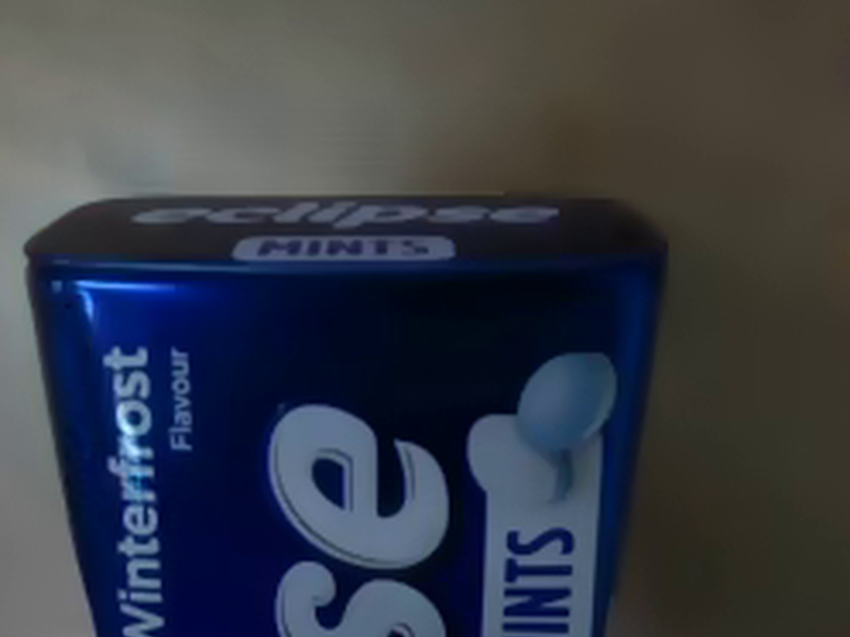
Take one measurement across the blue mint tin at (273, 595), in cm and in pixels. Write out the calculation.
Physical size ≈ 3.4 cm
Endpoints: (87, 595), (611, 595)
Size in pixels = 611 − 87 = 524 px
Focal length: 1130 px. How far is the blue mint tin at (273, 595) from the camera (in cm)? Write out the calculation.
Depth = focal length × physical size ÷ size in pixels = 1130 × 3.4 ÷ 524 = 7.3 cm
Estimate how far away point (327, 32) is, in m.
0.189
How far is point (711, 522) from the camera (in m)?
0.196
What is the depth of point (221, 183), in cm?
19.3
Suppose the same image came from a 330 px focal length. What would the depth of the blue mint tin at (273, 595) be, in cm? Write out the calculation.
Depth = focal length × physical size ÷ size in pixels = 330 × 3.4 ÷ 524 = 2.1 cm
